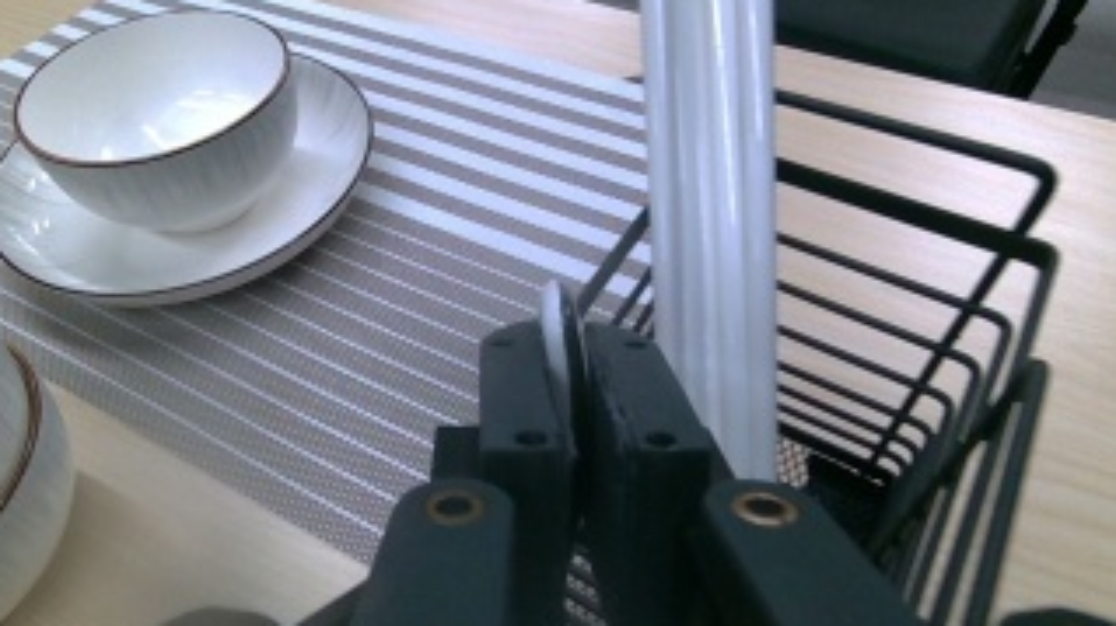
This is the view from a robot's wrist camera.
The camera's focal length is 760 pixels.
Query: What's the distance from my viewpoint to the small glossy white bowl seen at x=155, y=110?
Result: The camera is 14.0 in from the small glossy white bowl seen at x=155, y=110.
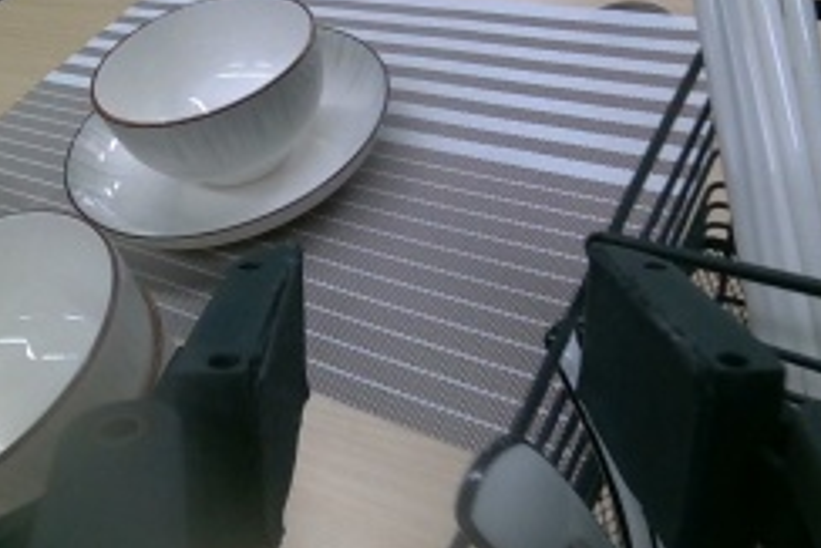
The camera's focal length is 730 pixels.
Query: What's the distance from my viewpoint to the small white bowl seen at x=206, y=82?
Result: The camera is 15.6 in from the small white bowl seen at x=206, y=82.
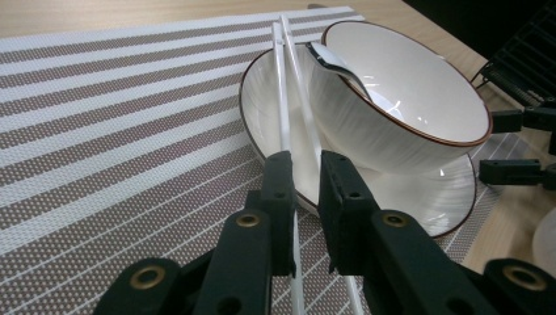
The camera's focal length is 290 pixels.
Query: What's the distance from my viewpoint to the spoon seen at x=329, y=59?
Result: The camera is 4.9 in from the spoon seen at x=329, y=59.
